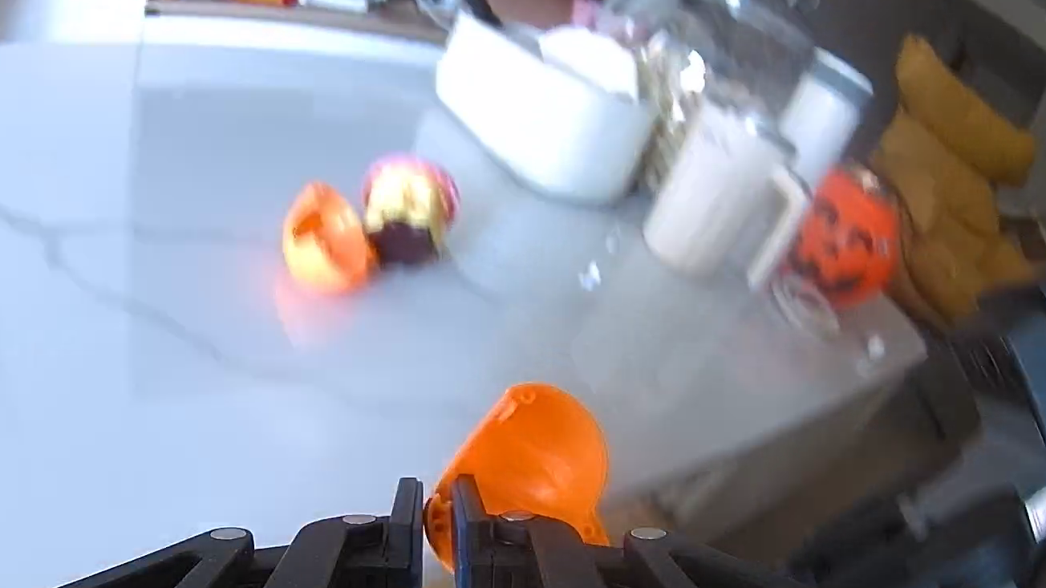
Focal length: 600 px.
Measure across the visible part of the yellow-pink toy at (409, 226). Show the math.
Physical span: about 6.1 cm
Edge pixels: (409, 156), (409, 265)
Span in pixels = 265 - 156 = 109 px
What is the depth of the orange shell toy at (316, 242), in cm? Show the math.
Physical span: about 4.2 cm
Edge pixels: (283, 257), (361, 224)
Span in pixels = sqrt((361 - 283)^2 + (257 - 224)^2) = 85 px
Distance = focal length * physical span / span in pixels = 600 * 4.2 / 85 = 29.6 cm
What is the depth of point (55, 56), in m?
0.414
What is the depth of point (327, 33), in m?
1.296
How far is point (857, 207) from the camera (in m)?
0.461
